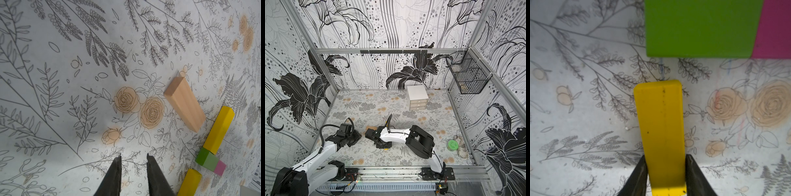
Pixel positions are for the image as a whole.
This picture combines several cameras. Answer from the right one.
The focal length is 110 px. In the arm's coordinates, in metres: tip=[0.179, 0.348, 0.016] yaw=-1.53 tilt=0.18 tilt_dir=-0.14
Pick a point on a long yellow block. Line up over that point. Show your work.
Long yellow block: at (660, 127)
Spot straight below the gripper: (667, 160)
Error right in the picture ≈ -0.006 m
Error up in the picture ≈ 0.036 m
Picture right, in the arm's axes = (cos(yaw), sin(yaw)) = (cos(-1.53), sin(-1.53)) = (0.041, -0.999)
Picture up, in the arm's axes = (-sin(yaw), cos(yaw)) = (0.999, 0.041)
Move = error right * picture right + error up * picture up = -0.006 * (0.041, -0.999) + 0.036 * (0.999, 0.041) = (0.036, 0.007) m
Goal = tip + move = (0.179, 0.348) + (0.036, 0.007) = (0.215, 0.355) m
Distance to move = sqrt(0.036^2 + 0.007^2) = 0.037 m
Lined up before moving (within 0.02 m)? 0.037 >= 0.02, so no
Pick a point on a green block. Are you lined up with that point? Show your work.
Green block: at (699, 27)
Spot straight below the gripper: (667, 160)
Error right in the picture ≈ 0.016 m
Error up in the picture ≈ 0.091 m
Picture right, in the arm's axes = (cos(yaw), sin(yaw)) = (cos(-1.53), sin(-1.53)) = (0.041, -0.999)
Picture up, in the arm's axes = (-sin(yaw), cos(yaw)) = (0.999, 0.041)
Move = error right * picture right + error up * picture up = 0.016 * (0.041, -0.999) + 0.091 * (0.999, 0.041) = (0.092, -0.012) m
Goal = tip + move = (0.179, 0.348) + (0.092, -0.012) = (0.271, 0.336) m
Distance to move = sqrt(0.092^2 + (-0.012)^2) = 0.093 m
Lined up (within 0.02 m)? 0.093 >= 0.02, so no
